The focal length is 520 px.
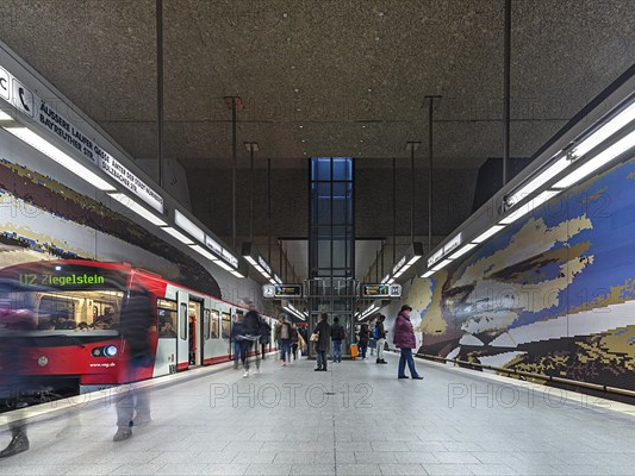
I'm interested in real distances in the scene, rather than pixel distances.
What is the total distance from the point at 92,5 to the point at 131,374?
12.9 feet

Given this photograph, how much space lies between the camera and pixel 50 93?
737cm

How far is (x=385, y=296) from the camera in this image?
57.5 ft

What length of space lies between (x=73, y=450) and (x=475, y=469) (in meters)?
3.11

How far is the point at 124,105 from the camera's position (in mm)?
8297

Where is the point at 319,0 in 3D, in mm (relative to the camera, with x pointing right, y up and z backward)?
(27, 2538, -5532)

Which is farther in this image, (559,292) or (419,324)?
(419,324)

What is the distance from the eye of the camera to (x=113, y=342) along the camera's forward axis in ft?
26.8

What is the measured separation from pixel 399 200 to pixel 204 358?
8.49 meters

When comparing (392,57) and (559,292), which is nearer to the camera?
(392,57)

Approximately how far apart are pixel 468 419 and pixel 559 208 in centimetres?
448

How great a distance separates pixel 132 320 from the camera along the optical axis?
4.65 m

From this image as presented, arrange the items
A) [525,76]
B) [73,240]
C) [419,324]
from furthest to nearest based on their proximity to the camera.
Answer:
[419,324] → [73,240] → [525,76]

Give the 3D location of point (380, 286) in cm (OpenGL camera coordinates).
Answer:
(216, -165, -1770)

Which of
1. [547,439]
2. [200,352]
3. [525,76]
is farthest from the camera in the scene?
[200,352]

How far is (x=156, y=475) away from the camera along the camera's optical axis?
3445 millimetres

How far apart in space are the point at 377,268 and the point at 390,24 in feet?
73.3

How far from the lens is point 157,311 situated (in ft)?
34.5

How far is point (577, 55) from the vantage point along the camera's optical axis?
665cm

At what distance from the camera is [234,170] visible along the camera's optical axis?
9.68 metres

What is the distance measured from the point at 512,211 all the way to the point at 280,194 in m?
13.3

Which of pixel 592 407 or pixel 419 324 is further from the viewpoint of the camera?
pixel 419 324

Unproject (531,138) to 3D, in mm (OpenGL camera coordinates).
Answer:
(4090, 1897, -9805)
